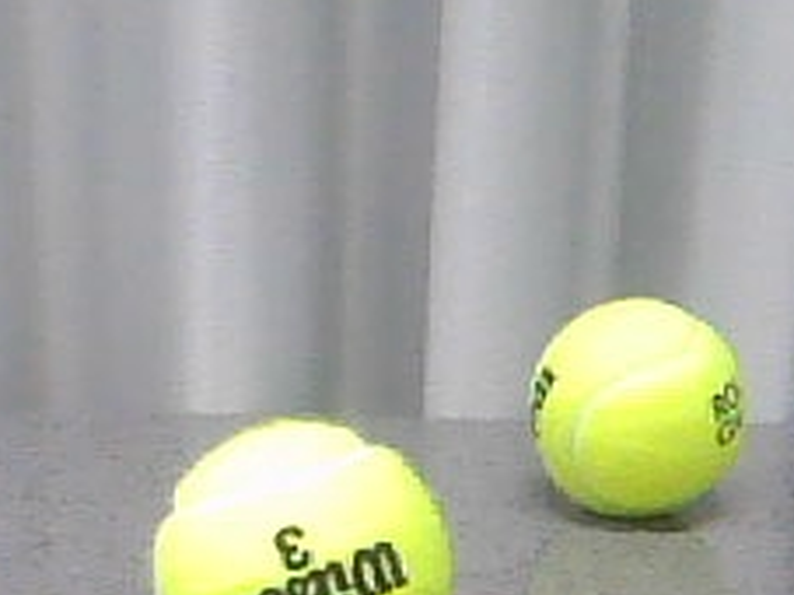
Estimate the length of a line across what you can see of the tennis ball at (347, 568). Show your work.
Actual size: about 6.6 cm
Opposite edges: (155, 568), (452, 568)
Apparent size = 452 - 155 = 297 px
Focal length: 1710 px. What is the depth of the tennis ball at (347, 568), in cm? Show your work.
Distance from the camera = focal length * actual size / apparent size = 1710 * 6.6 / 297 = 38.0 cm
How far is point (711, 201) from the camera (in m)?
0.655
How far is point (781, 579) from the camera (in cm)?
49.7
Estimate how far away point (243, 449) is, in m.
0.385
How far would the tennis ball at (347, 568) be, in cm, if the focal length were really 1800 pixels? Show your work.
Distance from the camera = focal length * actual size / apparent size = 1800 * 6.6 / 297 = 40.0 cm
